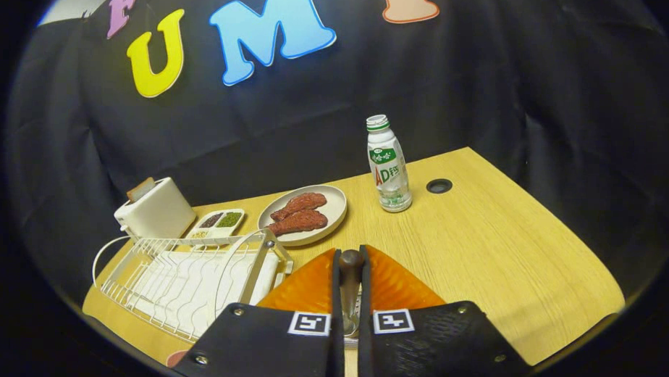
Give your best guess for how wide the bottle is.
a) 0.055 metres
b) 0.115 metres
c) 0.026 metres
a
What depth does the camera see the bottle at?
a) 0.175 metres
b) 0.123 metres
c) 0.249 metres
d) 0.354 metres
d
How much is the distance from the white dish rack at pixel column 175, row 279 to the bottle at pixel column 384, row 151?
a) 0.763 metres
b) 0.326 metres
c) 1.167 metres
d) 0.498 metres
d
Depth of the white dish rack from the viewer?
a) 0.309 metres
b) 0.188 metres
a
